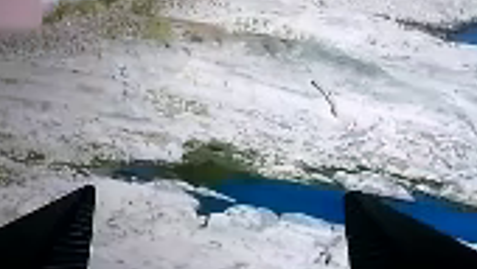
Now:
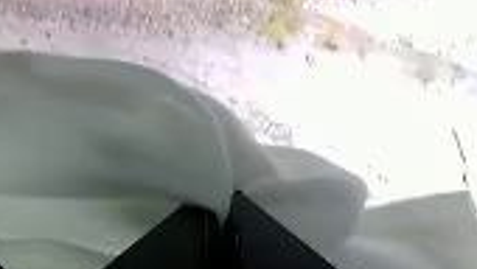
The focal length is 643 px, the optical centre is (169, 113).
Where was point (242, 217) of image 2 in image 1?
on the gripper
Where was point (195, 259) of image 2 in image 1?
on the gripper
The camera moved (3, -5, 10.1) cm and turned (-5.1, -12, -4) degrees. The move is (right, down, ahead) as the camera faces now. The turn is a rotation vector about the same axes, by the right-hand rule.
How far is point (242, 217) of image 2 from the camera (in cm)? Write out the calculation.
In image 1: it moves with the camera, so can't triangulate
Depth by eye ~ 14.2 cm
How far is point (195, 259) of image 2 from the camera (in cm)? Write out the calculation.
In image 1: it moves with the camera, so can't triangulate
Depth by eye ~ 12.4 cm
